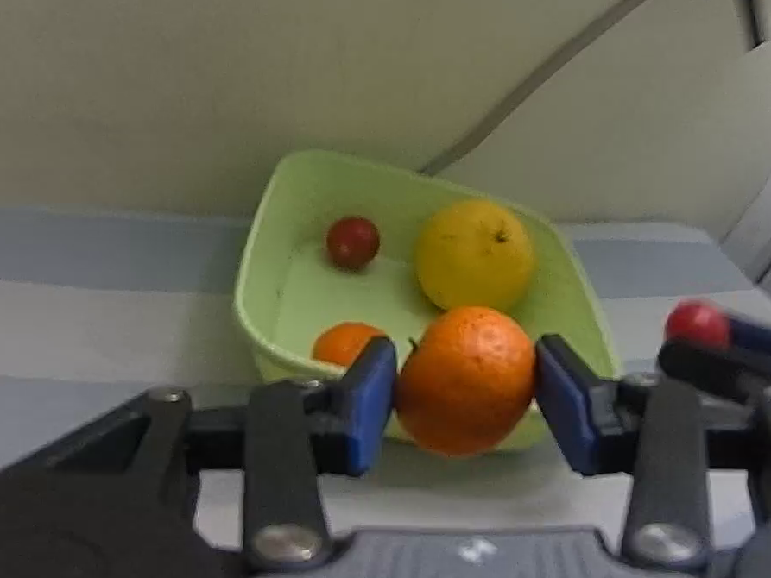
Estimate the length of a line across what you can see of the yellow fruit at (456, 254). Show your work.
True span ≈ 6.4 cm
Opposite edges: (414, 254), (534, 254)
Apparent span = 534 - 414 = 120 px
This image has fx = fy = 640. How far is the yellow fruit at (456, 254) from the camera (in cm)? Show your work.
Depth = focal length × true span / apparent span = 640 × 6.4 / 120 = 34.1 cm
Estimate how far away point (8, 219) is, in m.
0.28
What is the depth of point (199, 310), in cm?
29.2
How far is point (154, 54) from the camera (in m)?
0.29
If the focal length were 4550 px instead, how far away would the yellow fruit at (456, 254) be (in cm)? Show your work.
Depth = focal length × true span / apparent span = 4550 × 6.4 / 120 = 242.7 cm
